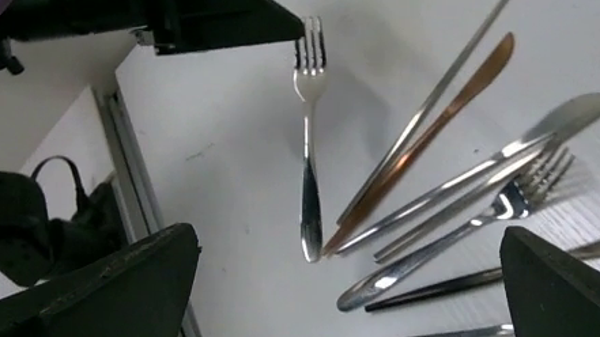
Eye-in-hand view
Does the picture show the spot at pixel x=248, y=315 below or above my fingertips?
below

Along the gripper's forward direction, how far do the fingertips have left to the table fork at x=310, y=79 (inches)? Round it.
8 in

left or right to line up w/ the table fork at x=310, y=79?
left

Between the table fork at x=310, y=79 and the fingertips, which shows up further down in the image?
the fingertips

